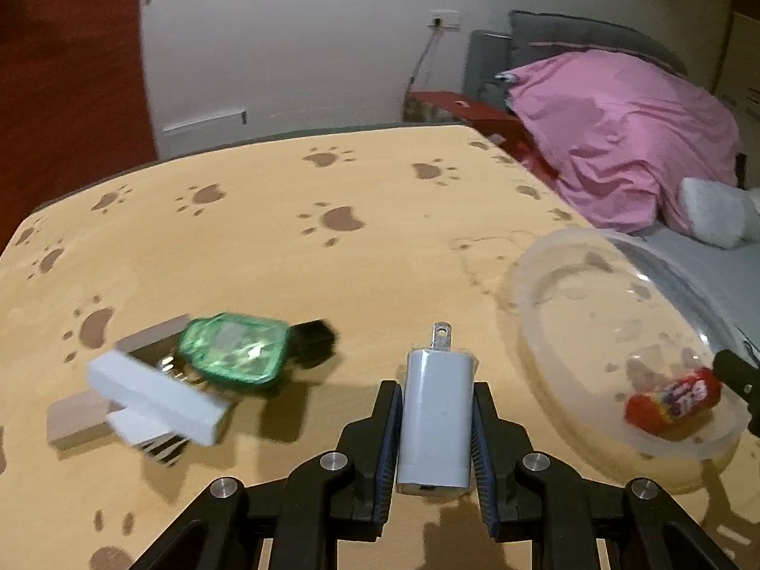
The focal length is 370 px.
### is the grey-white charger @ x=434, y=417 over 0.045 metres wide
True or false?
false

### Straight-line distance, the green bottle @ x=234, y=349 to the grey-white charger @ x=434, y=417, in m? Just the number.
0.130

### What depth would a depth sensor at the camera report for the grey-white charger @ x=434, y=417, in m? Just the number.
0.102

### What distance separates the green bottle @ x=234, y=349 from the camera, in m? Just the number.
0.175

